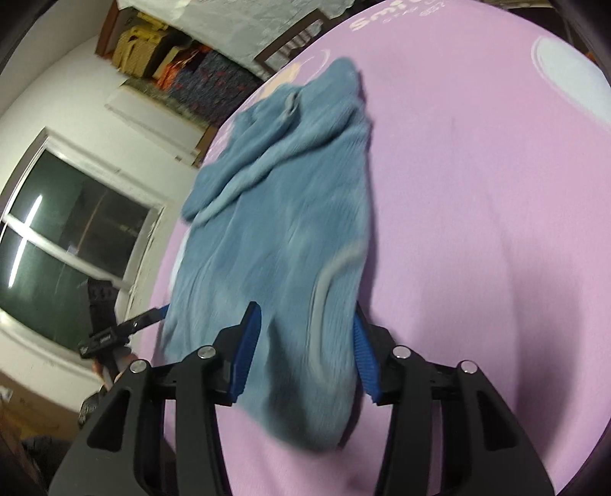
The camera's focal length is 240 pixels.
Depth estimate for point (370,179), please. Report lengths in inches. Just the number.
6.0
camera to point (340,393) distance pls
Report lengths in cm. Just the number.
9.8
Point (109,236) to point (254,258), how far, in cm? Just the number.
149.5
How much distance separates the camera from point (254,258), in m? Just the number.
0.193
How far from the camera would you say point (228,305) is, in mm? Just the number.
190
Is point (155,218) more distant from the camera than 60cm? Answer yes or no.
Yes
